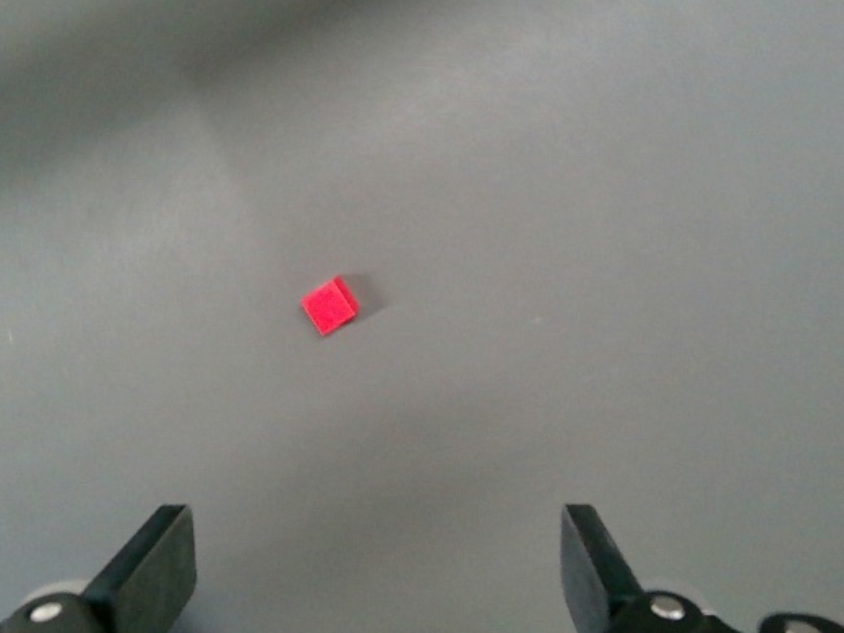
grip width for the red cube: 4.1 centimeters.
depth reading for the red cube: 55.2 centimeters.
